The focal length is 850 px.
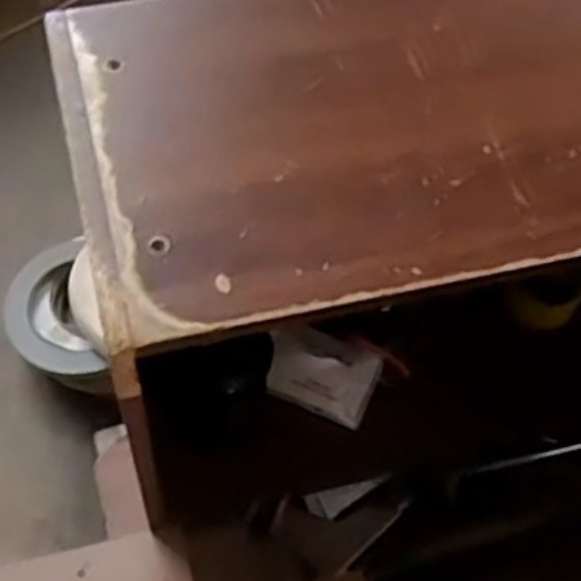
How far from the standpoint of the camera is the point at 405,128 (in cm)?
71.3

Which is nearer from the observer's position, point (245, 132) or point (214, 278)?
point (214, 278)

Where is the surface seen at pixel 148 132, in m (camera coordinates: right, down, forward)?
(-0.115, -0.127, 0.686)

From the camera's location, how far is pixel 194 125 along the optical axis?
70.0 cm

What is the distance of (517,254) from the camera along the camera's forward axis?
652 mm

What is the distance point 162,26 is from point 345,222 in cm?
25.3

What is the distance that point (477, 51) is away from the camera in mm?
763

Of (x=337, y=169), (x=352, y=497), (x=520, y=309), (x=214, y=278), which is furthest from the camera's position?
(x=352, y=497)

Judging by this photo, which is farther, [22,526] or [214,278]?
[22,526]

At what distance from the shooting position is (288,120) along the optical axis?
2.314 ft

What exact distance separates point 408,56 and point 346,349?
36.4 centimetres

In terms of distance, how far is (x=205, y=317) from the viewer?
0.601 metres

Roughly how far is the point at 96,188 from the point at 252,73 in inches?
7.06

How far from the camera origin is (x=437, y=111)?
72.6 centimetres

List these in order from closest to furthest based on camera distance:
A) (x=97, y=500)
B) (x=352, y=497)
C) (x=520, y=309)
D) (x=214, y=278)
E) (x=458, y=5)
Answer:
(x=214, y=278)
(x=458, y=5)
(x=520, y=309)
(x=352, y=497)
(x=97, y=500)

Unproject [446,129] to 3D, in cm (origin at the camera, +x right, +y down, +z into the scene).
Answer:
(12.9, -13.3, 71.7)

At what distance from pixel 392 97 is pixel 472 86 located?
7.0cm

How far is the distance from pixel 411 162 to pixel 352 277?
12.4 cm

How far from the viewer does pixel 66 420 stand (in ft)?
4.847

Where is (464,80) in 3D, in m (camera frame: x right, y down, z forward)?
(0.149, -0.179, 0.743)

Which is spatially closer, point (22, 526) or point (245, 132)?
point (245, 132)

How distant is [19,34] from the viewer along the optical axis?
1.824 metres

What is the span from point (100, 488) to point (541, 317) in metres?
0.813
